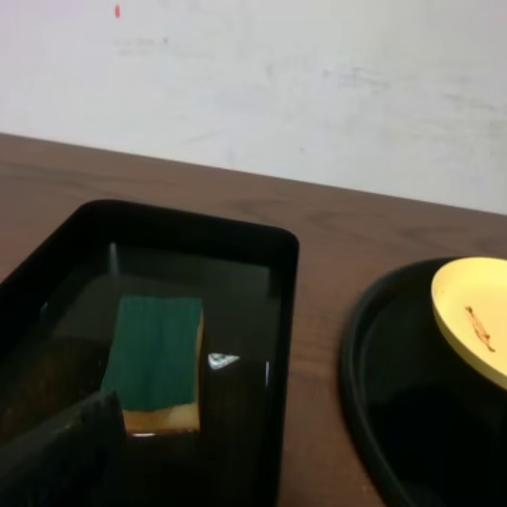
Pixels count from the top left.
Width across the green sponge seen at (155, 351), please.
Just about 50 mm.
Estimate depth: the green sponge seen at (155, 351).
Maybe 278 mm.
